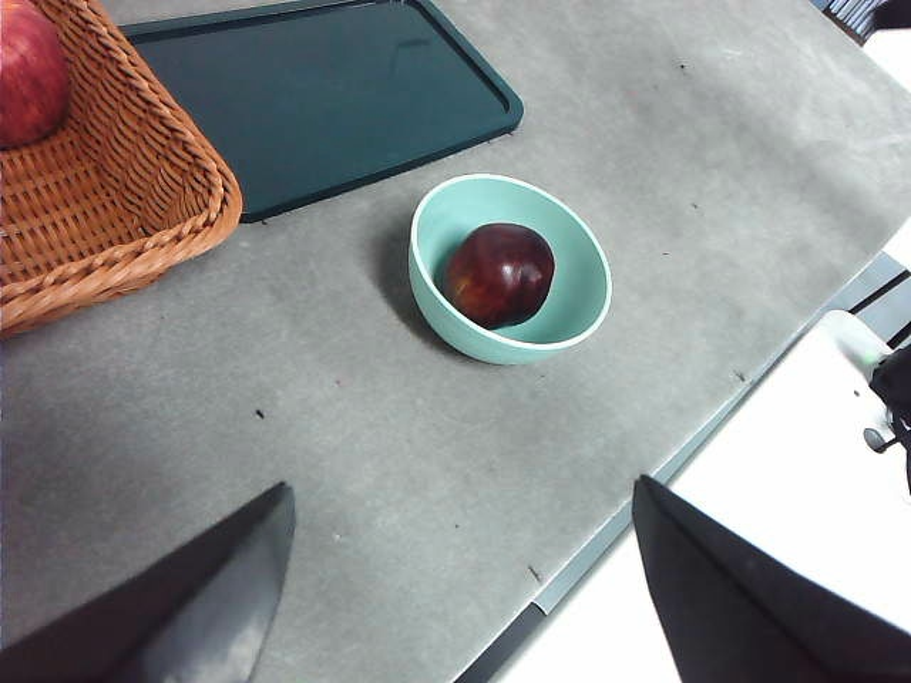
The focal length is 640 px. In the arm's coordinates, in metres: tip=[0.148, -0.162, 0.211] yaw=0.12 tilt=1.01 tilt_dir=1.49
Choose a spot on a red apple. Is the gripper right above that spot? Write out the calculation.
Red apple: at (501, 269)
Going straight down, the gripper lands at: (330, 671)
Error right in the image ≈ 0.061 m
Error up in the image ≈ 0.188 m
Image right, in the arm's axes = (cos(yaw), sin(yaw)) = (cos(0.12), sin(0.12)) = (0.993, 0.120)
Image up, in the arm's axes = (-sin(yaw), cos(yaw)) = (-0.120, 0.993)
Move = error right * image right + error up * image up = 0.061 * (0.993, 0.120) + 0.188 * (-0.120, 0.993) = (0.038, 0.194) m
New position = tip + move = (0.148, -0.162) + (0.038, 0.194) = (0.186, 0.032) m
Length of the move = sqrt(0.038^2 + 0.194^2) = 0.198 m
Lined up (within 0.02 m)? 0.198 >= 0.02, so no
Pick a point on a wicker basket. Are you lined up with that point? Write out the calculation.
Wicker basket: at (121, 195)
Going straight down, the gripper lands at: (330, 671)
Error right in the image ≈ -0.138 m
Error up in the image ≈ 0.215 m
Image right, in the arm's axes = (cos(yaw), sin(yaw)) = (cos(0.12), sin(0.12)) = (0.993, 0.120)
Image up, in the arm's axes = (-sin(yaw), cos(yaw)) = (-0.120, 0.993)
Move = error right * image right + error up * image up = -0.138 * (0.993, 0.120) + 0.215 * (-0.120, 0.993) = (-0.163, 0.197) m
New position = tip + move = (0.148, -0.162) + (-0.163, 0.197) = (-0.015, 0.035) m
Length of the move = sqrt((-0.163)^2 + 0.197^2) = 0.256 m
Lined up (within 0.02 m)? 0.256 >= 0.02, so no
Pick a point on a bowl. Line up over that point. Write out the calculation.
Bowl: at (466, 202)
Going straight down, the gripper lands at: (330, 671)
Error right in the image ≈ 0.045 m
Error up in the image ≈ 0.250 m
Image right, in the arm's axes = (cos(yaw), sin(yaw)) = (cos(0.12), sin(0.12)) = (0.993, 0.120)
Image up, in the arm's axes = (-sin(yaw), cos(yaw)) = (-0.120, 0.993)
Move = error right * image right + error up * image up = 0.045 * (0.993, 0.120) + 0.250 * (-0.120, 0.993) = (0.015, 0.254) m
New position = tip + move = (0.148, -0.162) + (0.015, 0.254) = (0.163, 0.092) m
Length of the move = sqrt(0.015^2 + 0.254^2) = 0.254 m
Lined up to begin with (within 0.02 m)? 0.254 >= 0.02, so no
